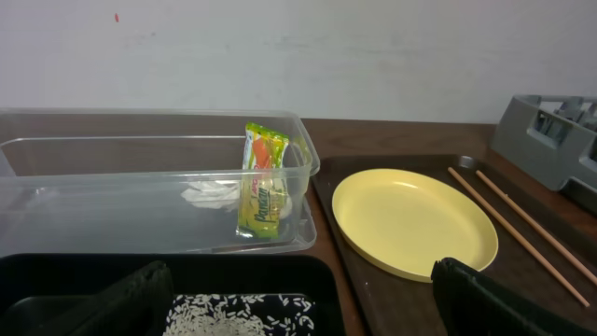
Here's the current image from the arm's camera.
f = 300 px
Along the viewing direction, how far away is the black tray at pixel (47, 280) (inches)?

9.5

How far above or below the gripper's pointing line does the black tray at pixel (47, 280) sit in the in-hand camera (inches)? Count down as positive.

4.5

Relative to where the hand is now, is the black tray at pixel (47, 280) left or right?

left

